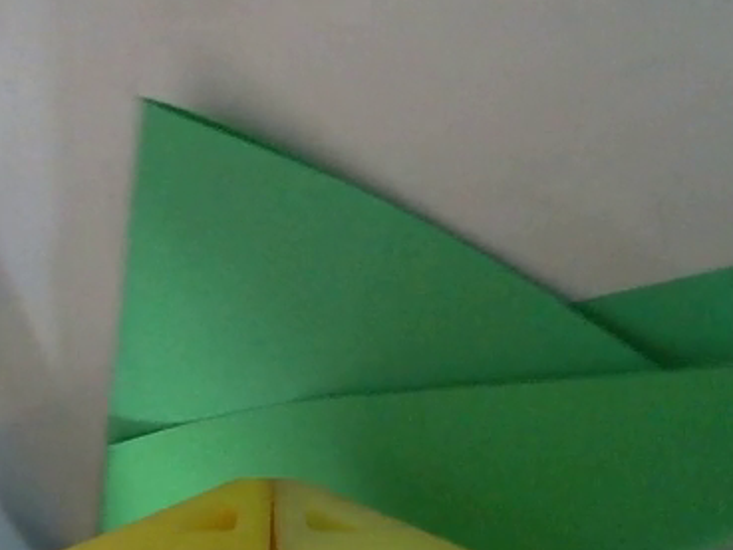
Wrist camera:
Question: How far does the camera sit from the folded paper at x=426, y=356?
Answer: 8.7cm

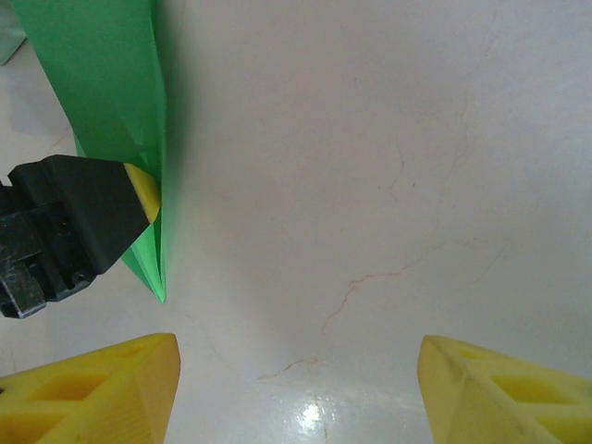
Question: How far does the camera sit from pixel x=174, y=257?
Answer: 23.1cm

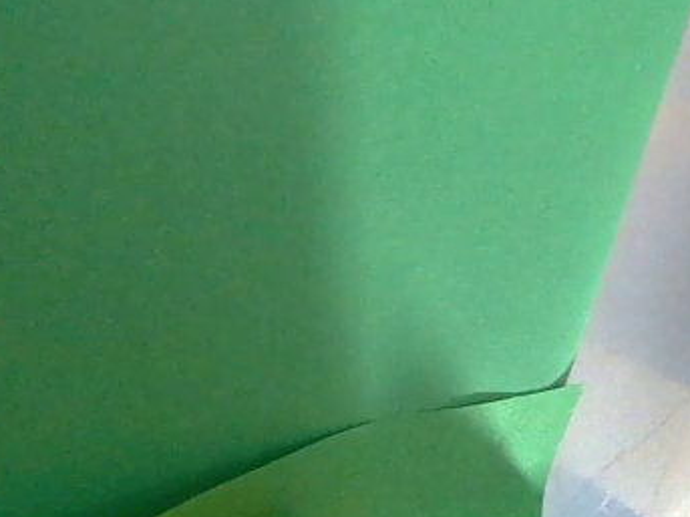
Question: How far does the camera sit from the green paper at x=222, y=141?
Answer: 6.3cm

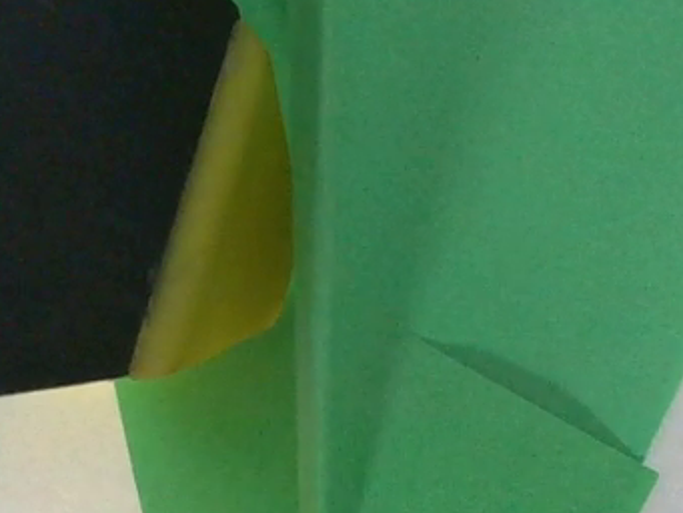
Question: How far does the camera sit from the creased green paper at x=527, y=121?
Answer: 11.0cm

